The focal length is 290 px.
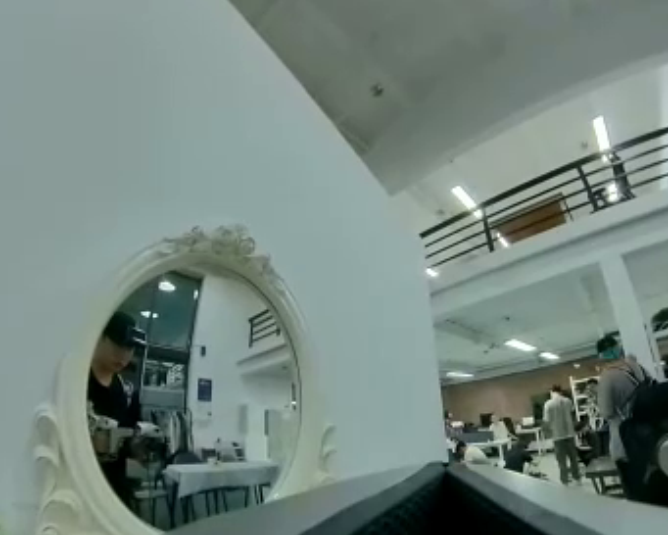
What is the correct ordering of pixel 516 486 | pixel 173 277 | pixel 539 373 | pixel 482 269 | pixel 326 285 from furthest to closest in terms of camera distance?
pixel 539 373 > pixel 482 269 > pixel 326 285 > pixel 173 277 > pixel 516 486

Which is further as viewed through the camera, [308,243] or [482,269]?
[482,269]

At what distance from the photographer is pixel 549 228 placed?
2.58m

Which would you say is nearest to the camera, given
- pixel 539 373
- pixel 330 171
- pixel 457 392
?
pixel 330 171

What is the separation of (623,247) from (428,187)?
3627mm

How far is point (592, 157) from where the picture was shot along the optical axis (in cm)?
247.6

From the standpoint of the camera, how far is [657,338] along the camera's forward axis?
142.9 cm

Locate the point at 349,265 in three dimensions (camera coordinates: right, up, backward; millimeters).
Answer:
(50, 7, -988)

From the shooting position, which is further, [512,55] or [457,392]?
[457,392]

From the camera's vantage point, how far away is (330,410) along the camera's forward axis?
70.8 cm

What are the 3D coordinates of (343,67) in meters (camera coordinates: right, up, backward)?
(-0.015, 2.900, -4.141)

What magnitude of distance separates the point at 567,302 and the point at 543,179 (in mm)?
1629

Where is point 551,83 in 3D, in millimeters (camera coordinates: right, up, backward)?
(2648, 2677, -3071)

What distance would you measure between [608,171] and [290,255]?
3.58 metres

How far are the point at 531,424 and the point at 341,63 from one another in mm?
6814

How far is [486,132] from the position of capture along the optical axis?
377.3cm

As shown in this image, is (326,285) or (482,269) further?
(482,269)

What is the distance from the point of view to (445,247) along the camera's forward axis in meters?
3.54

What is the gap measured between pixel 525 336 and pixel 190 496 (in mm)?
5081

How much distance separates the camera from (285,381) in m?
0.71

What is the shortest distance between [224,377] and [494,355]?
512.6cm

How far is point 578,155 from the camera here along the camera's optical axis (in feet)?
12.45

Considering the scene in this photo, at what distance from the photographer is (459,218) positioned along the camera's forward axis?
11.575ft
